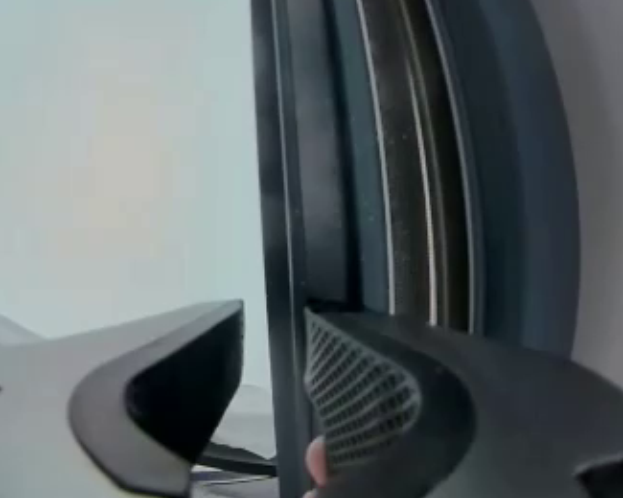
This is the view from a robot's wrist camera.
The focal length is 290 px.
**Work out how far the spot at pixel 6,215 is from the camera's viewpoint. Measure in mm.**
236 mm

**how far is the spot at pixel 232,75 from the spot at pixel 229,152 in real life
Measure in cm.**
6.7 cm

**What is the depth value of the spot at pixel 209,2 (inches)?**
7.4 in

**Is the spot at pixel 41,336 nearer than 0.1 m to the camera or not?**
nope

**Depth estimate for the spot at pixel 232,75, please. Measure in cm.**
20.5 cm

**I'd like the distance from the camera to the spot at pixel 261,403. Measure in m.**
0.247 m

